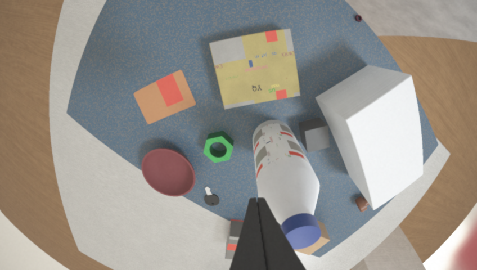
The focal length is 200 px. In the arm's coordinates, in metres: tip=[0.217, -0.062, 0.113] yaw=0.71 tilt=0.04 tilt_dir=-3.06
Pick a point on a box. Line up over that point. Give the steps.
Box: pixel (256, 68)
Where the gripper would land: (248, 106)
Offset right in the image: about 0.009 m
Offset up in the image: about 0.056 m
Image right, in the arm's axes = (cos(yaw), sin(yaw)) = (cos(0.71), sin(0.71)) = (0.758, 0.652)
Image up, in the arm's axes = (-sin(yaw), cos(yaw)) = (-0.652, 0.758)
Move = offset right * image right + offset up * image up = 0.009 * (0.758, 0.652) + 0.056 * (-0.652, 0.758) = (-0.030, 0.048) m
Target = tip + move = (0.217, -0.062) + (-0.030, 0.048) = (0.187, -0.014) m
Length of the move = sqrt((-0.030)^2 + 0.048^2) = 0.057 m
Already lined up (within 0.02 m)? 0.057 >= 0.02, so no
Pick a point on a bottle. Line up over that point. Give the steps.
Bottle: pixel (287, 182)
Where the gripper would land: (248, 106)
Offset right in the image: about 0.029 m
Offset up in the image: about -0.026 m
Image right, in the arm's axes = (cos(yaw), sin(yaw)) = (cos(0.71), sin(0.71)) = (0.758, 0.652)
Image up, in the arm's axes = (-sin(yaw), cos(yaw)) = (-0.652, 0.758)
Move = offset right * image right + offset up * image up = 0.029 * (0.758, 0.652) + (-0.026) * (-0.652, 0.758) = (0.039, -0.001) m
Target = tip + move = (0.217, -0.062) + (0.039, -0.001) = (0.256, -0.063) m
Length of the move = sqrt(0.039^2 + (-0.001)^2) = 0.039 m
Already lined up (within 0.02 m)? 0.039 >= 0.02, so no
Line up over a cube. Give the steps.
Cube: pixel (314, 134)
Where the gripper would land: (248, 106)
Offset right in the image: about 0.087 m
Offset up in the image: about -0.027 m
Image right, in the arm's axes = (cos(yaw), sin(yaw)) = (cos(0.71), sin(0.71)) = (0.758, 0.652)
Image up, in the arm's axes = (-sin(yaw), cos(yaw)) = (-0.652, 0.758)
Move = offset right * image right + offset up * image up = 0.087 * (0.758, 0.652) + (-0.027) * (-0.652, 0.758) = (0.084, 0.036) m
Target = tip + move = (0.217, -0.062) + (0.084, 0.036) = (0.301, -0.026) m
Length of the move = sqrt(0.084^2 + 0.036^2) = 0.091 m
Already lined up (within 0.02 m)? 0.091 >= 0.02, so no
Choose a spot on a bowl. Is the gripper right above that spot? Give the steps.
Bowl: pixel (168, 172)
Where the gripper would land: (248, 106)
Offset right in the image: about -0.132 m
Offset up in the image: about -0.109 m
Image right, in the arm's axes = (cos(yaw), sin(yaw)) = (cos(0.71), sin(0.71)) = (0.758, 0.652)
Image up, in the arm's axes = (-sin(yaw), cos(yaw)) = (-0.652, 0.758)
Move = offset right * image right + offset up * image up = -0.132 * (0.758, 0.652) + (-0.109) * (-0.652, 0.758) = (-0.029, -0.169) m
Target = tip + move = (0.217, -0.062) + (-0.029, -0.169) = (0.188, -0.231) m
Length of the move = sqrt((-0.029)^2 + (-0.169)^2) = 0.171 m
Lined up (within 0.02 m)? 0.171 >= 0.02, so no
